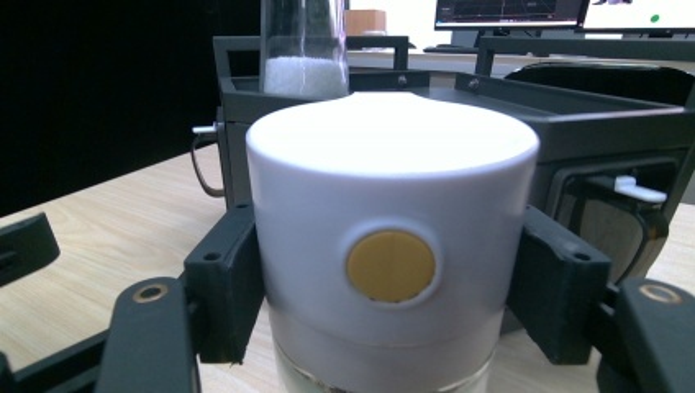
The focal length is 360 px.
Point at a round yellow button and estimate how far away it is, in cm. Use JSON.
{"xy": [390, 266], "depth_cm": 6.3}
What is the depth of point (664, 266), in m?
0.295
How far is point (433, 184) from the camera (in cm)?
5.8
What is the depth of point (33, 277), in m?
0.314
